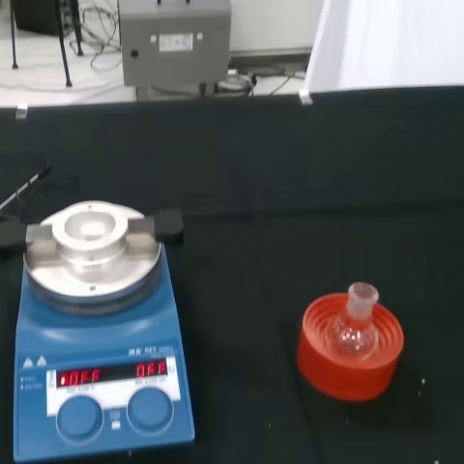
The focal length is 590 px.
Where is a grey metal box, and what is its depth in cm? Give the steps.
Location: (175, 41)
Edges: (121, 43), (228, 43)
Size in the image = 228 - 121 = 107 px
Real size ≈ 41.4 cm
Depth = focal length · real size / size in the image = 590 · 41.4 / 107 = 228.3 cm
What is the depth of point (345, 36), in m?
2.03
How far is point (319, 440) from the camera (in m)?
0.54
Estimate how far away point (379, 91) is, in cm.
106.7
